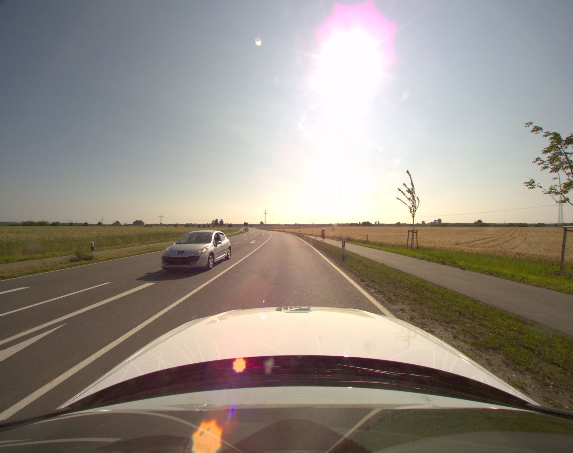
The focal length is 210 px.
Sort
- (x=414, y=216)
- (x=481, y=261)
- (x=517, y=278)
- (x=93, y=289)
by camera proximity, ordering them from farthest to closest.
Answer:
(x=414, y=216), (x=481, y=261), (x=517, y=278), (x=93, y=289)

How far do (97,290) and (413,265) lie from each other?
1135cm

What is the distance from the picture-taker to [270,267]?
8.12 m

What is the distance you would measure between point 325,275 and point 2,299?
8.06m

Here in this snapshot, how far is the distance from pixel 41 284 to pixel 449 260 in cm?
1603

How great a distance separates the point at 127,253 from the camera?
1431 cm

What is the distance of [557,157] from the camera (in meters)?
7.87

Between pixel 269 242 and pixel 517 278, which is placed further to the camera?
pixel 269 242

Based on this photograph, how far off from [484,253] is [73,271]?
20.7 m

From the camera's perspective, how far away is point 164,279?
656 cm

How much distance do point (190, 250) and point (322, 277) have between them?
4.77 metres

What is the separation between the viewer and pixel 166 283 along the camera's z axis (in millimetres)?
6246

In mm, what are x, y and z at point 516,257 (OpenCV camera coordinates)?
(11882, 1669, 11295)

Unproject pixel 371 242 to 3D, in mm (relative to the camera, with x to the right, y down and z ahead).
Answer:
(8940, 1841, 23565)

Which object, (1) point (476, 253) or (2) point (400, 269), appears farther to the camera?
(1) point (476, 253)

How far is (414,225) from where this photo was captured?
17208mm

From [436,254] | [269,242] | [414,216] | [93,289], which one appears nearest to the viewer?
[93,289]

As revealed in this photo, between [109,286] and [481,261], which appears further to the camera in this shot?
[481,261]

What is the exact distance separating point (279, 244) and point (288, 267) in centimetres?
1056

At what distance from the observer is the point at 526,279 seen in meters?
7.18

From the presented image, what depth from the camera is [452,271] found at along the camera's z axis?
8.55 metres

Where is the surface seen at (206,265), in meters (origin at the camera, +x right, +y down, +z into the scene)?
(-3.08, 1.45, 7.88)

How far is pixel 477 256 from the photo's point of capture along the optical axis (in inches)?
468
